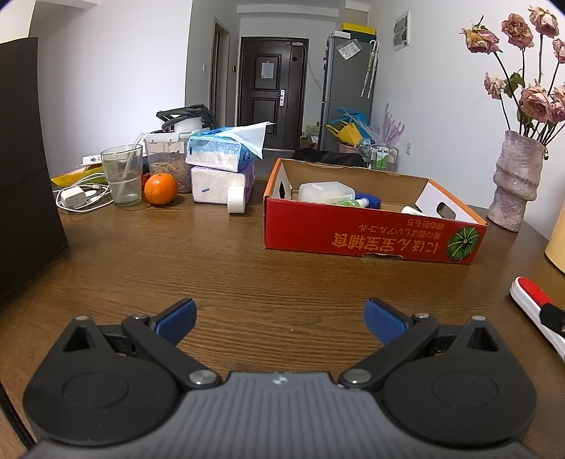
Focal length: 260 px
The camera sees pixel (338, 64) at a depth of 2.46 m.
When pixel (419, 400) and pixel (251, 254) are compared by distance to the camera, the closer is pixel (419, 400).
The distance from the camera to pixel (266, 18) comes out to 3.43 m.
In this photo, of pixel (332, 44) and pixel (342, 290), the more distant one is pixel (332, 44).
The distance from the camera to pixel (187, 55) is 2.10 m.
